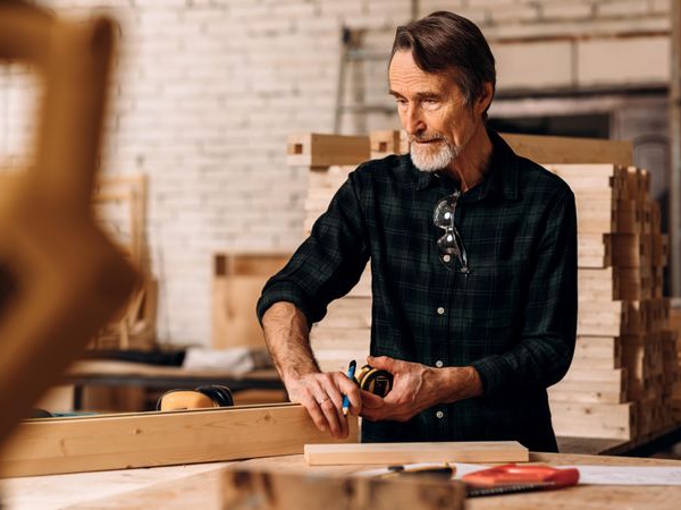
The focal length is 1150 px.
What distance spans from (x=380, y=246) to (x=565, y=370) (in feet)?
1.78

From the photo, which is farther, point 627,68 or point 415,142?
point 627,68

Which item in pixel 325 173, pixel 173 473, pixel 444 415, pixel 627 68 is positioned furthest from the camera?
pixel 627 68

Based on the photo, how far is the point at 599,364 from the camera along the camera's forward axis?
145 inches

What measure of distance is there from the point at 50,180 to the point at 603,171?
10.6 ft

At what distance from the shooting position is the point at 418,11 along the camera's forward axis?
8.13 m

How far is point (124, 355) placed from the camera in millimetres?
7386

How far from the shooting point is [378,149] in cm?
400

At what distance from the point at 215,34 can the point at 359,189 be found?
6029 millimetres

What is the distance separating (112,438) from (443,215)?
105 cm

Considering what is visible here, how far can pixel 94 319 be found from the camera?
2.05 feet

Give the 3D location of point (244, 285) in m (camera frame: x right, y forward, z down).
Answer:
(-0.67, 8.04, 0.21)

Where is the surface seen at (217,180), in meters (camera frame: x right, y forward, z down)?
(-0.92, 8.65, -0.56)

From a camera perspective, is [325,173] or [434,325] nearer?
[434,325]

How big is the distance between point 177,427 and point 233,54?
264 inches

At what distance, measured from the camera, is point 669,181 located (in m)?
7.50

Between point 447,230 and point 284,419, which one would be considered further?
point 447,230

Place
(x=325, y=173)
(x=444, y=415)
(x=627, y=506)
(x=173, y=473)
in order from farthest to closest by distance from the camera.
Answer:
1. (x=325, y=173)
2. (x=444, y=415)
3. (x=173, y=473)
4. (x=627, y=506)

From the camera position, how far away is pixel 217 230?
865cm

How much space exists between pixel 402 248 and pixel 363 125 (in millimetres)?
5496

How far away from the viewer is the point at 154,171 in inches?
348

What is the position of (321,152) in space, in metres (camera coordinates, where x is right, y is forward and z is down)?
(-0.06, 4.00, -0.36)

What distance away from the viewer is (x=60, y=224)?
60cm
